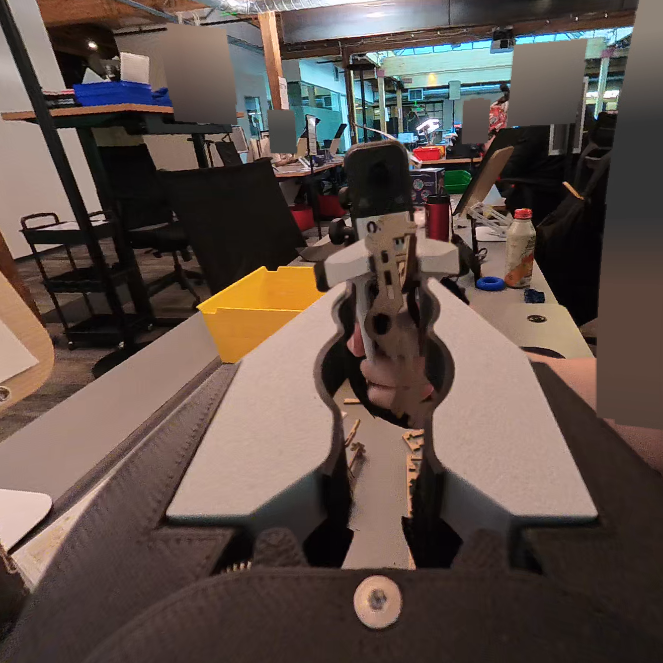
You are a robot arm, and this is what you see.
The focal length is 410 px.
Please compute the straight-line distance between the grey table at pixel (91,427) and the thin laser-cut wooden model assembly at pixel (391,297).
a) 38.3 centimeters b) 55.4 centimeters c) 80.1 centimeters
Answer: b
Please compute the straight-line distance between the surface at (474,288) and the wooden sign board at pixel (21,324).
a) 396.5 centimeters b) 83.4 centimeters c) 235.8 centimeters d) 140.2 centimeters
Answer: b
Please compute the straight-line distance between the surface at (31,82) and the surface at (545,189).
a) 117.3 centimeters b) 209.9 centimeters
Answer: b
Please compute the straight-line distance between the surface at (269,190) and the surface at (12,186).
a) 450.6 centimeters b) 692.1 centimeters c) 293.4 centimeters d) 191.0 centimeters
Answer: a
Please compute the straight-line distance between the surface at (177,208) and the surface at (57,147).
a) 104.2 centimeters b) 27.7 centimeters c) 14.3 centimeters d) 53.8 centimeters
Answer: a
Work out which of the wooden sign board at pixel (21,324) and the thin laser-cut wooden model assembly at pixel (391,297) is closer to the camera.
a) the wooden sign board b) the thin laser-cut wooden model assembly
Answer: b
